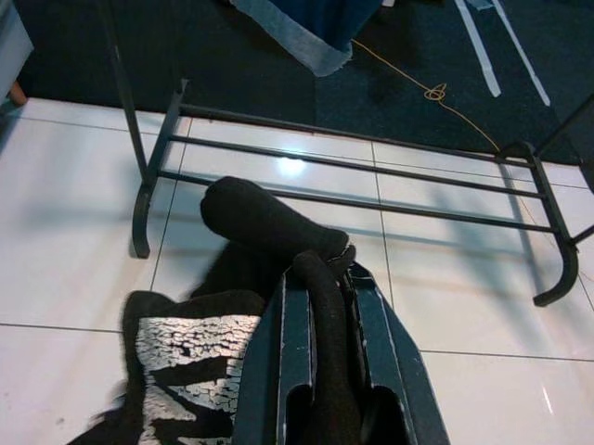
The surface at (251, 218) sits 116 mm from the camera.
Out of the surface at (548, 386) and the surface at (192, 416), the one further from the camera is the surface at (548, 386).
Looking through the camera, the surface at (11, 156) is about 870 mm away.
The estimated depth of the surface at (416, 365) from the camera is 73 mm.
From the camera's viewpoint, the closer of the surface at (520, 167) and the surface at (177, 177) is the surface at (177, 177).
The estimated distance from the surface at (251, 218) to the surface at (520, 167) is 1221 mm.
